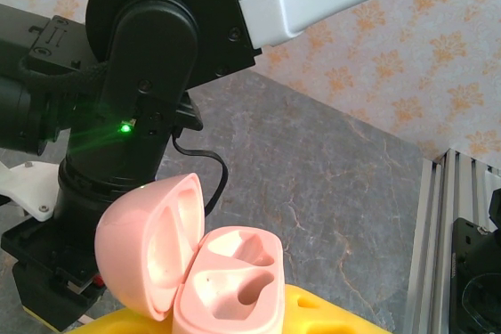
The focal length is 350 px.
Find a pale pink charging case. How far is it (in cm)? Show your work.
Position in the image: (222, 280)
Endpoints: (105, 282), (284, 282)
Apparent span = 284 - 105 = 179 px
True span ≈ 3.5 cm
Depth = focal length * true span / apparent span = 350 * 3.5 / 179 = 6.8 cm
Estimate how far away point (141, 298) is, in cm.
6.3
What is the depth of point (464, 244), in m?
0.466
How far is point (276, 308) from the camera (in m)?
0.062
